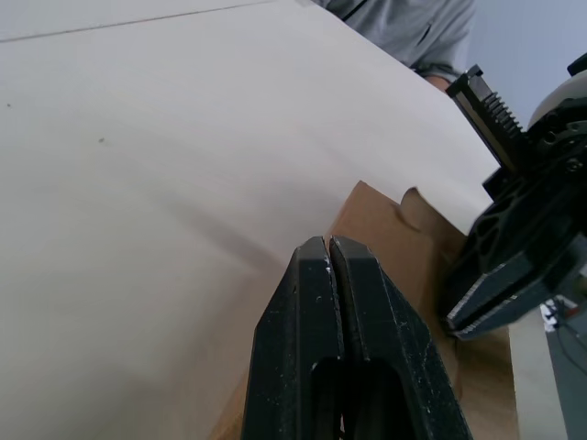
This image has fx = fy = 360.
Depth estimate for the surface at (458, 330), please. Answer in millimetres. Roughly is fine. Looks like 112 mm.
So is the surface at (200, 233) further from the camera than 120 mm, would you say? yes
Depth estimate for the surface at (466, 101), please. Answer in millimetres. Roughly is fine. Close to 148 mm.
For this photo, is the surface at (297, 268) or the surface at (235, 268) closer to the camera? Closer: the surface at (297, 268)
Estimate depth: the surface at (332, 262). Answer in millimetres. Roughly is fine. Maybe 85 mm.
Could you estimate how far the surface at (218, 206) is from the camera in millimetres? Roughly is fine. The surface at (218, 206) sits about 194 mm away.
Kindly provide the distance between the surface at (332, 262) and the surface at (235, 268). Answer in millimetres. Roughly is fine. Just about 95 mm.
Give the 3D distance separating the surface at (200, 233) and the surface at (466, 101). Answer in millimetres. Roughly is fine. I'd say 134 mm.
